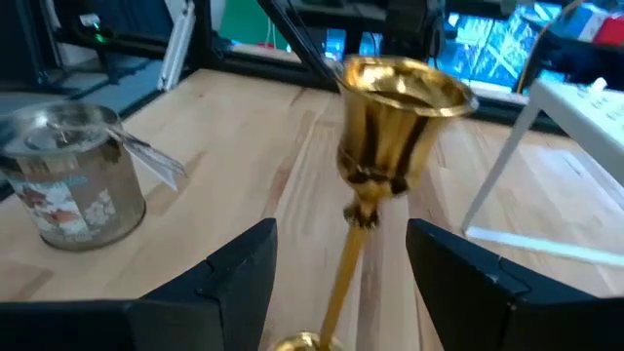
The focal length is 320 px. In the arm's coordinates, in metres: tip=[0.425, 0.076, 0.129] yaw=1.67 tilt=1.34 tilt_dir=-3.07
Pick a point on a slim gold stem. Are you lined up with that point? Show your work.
Slim gold stem: pixel (356, 238)
Spot straight below the gripper: (335, 289)
Offset right in the image ≈ 0.001 m
Offset up in the image ≈ -0.008 m (measured parallel to the ground, though from here the point appears above the landing spot)
Image right, in the arm's axes = (cos(yaw), sin(yaw)) = (cos(1.67), sin(1.67)) = (-0.099, 0.995)
Image up, in the arm's axes = (-sin(yaw), cos(yaw)) = (-0.995, -0.099)
Move = offset right × image right + offset up × image up = 0.001 × (-0.099, 0.995) + (-0.008) × (-0.995, -0.099) = (0.008, 0.002) m
Target = tip + move = (0.425, 0.076) + (0.008, 0.002) = (0.433, 0.078) m
Length of the move = √(0.008² + 0.002²) = 0.008 m
Lined up (within 0.02 m)? 0.008 < 0.02, so yes
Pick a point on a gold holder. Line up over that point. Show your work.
Gold holder: pixel (391, 150)
Spot straight below the gripper: (335, 289)
Offset right in the image ≈ 0.001 m
Offset up in the image ≈ -0.020 m (measured parallel to the ground, though from here the point appears above the landing spot)
Image right, in the arm's axes = (cos(yaw), sin(yaw)) = (cos(1.67), sin(1.67)) = (-0.099, 0.995)
Image up, in the arm's axes = (-sin(yaw), cos(yaw)) = (-0.995, -0.099)
Move = offset right × image right + offset up × image up = 0.001 × (-0.099, 0.995) + (-0.020) × (-0.995, -0.099) = (0.020, 0.003) m
Target = tip + move = (0.425, 0.076) + (0.020, 0.003) = (0.445, 0.079) m
Length of the move = √(0.020² + 0.003²) = 0.02022 m
Already lined up (within 0.02 m)? 0.02022 ≥ 0.02, so no
